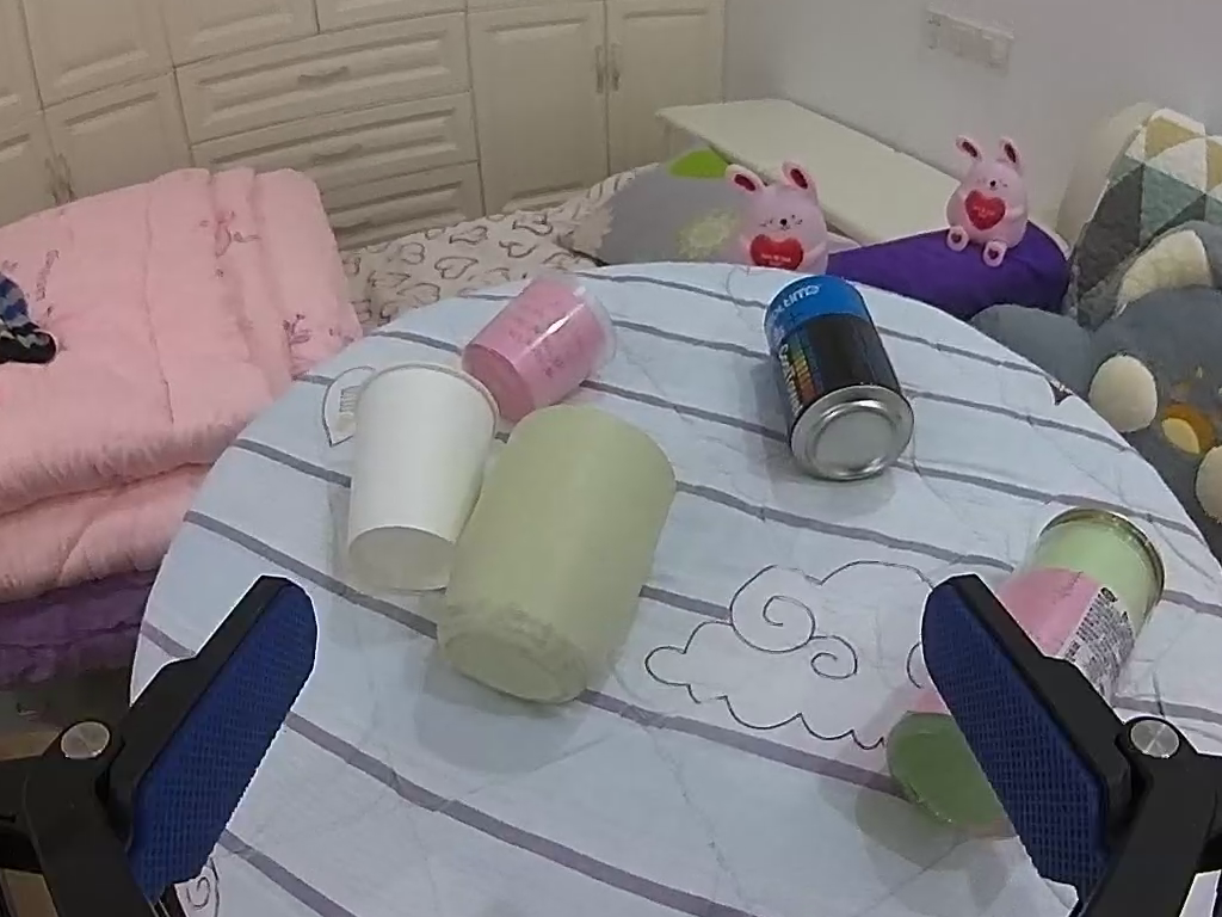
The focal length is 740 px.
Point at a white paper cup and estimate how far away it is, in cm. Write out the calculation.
Pixel: (427, 422)
Endpoints: (413, 590), (430, 364)
Size in the image = √((430 - 413)² + (590 - 364)²) = 227 px
Actual size ≈ 10.3 cm
Distance = focal length · actual size / size in the image = 740 · 10.3 / 227 = 33.6 cm
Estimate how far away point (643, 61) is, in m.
2.03
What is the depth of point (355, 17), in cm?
164.6
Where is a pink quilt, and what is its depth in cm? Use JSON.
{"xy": [189, 282], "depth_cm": 93.6}
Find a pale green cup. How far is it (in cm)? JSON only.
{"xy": [554, 557], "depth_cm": 25.7}
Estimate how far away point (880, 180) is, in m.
1.39
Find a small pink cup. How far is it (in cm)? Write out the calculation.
Pixel: (547, 342)
Endpoints: (503, 308), (576, 387)
Size in the image = √((576 - 503)² + (387 - 308)²) = 108 px
Actual size ≈ 5.9 cm
Distance = focal length · actual size / size in the image = 740 · 5.9 / 108 = 40.4 cm
